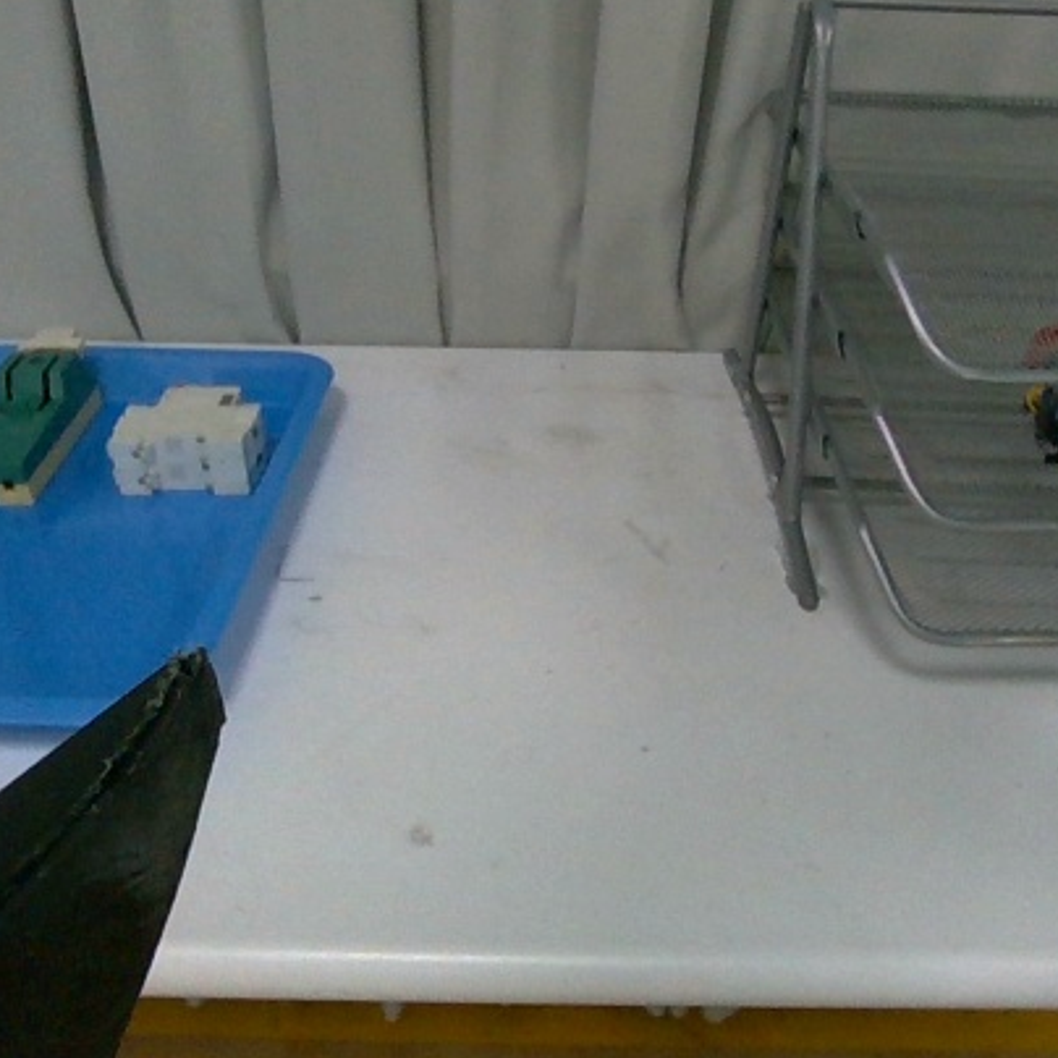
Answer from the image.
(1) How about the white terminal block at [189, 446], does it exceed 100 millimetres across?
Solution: no
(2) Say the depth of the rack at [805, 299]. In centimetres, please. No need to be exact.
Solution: Approximately 48 centimetres.
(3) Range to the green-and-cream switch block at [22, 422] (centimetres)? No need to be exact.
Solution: The camera is 59 centimetres from the green-and-cream switch block at [22, 422].
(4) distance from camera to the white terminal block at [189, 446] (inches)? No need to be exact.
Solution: Looks like 22 inches.
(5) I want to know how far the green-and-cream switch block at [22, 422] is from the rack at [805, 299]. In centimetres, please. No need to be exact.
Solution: Around 43 centimetres, point to point.
